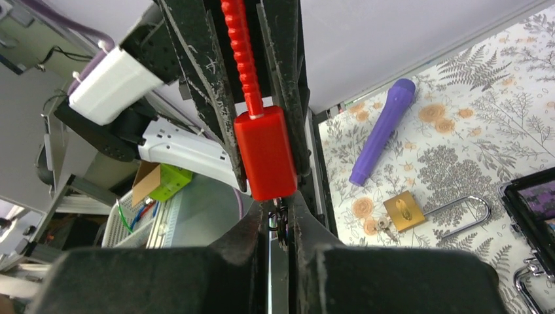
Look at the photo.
**Question:** Along the viewing direction, how far away is pixel (x=473, y=148)?
**Answer:** Roughly 44.5 centimetres from the viewpoint.

**Question:** Tell me how far into the scene pixel (x=537, y=106) sits, measured from the camera.
**Answer:** Depth: 42.4 centimetres.

**Question:** Out of pixel (x=485, y=220) and pixel (x=532, y=51), which is closer in?
**Answer:** It looks like pixel (x=485, y=220) is nearer.

**Question:** Tell me how far into the scene pixel (x=140, y=208) sits, measured from the camera.
**Answer:** The camera is 125.6 centimetres from pixel (x=140, y=208).

**Question:** In three-dimensional space, how far apart are pixel (x=485, y=220) and pixel (x=442, y=170)?
**Answer:** That's roughly 10.1 centimetres.

**Question:** Give the 3D distance separating pixel (x=140, y=208) and pixel (x=532, y=51).
**Answer:** ~136.9 centimetres

